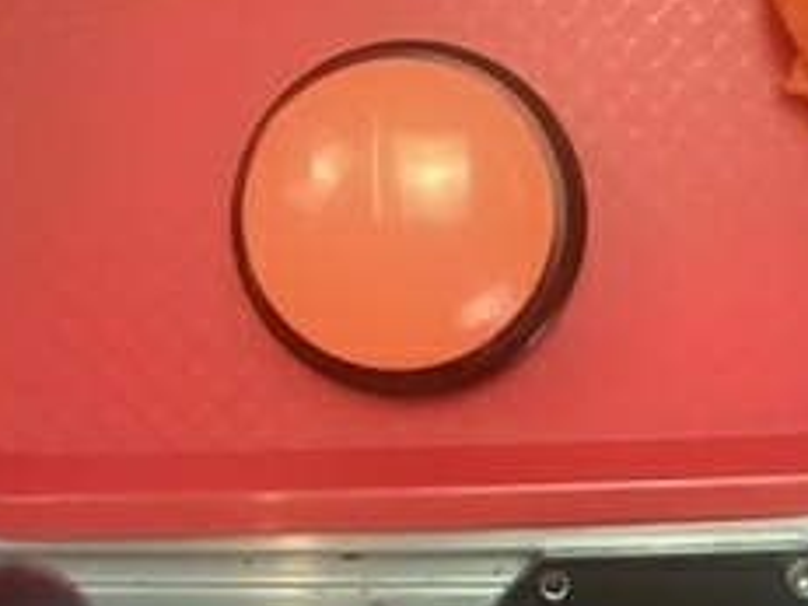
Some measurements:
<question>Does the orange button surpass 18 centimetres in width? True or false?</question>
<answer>False</answer>
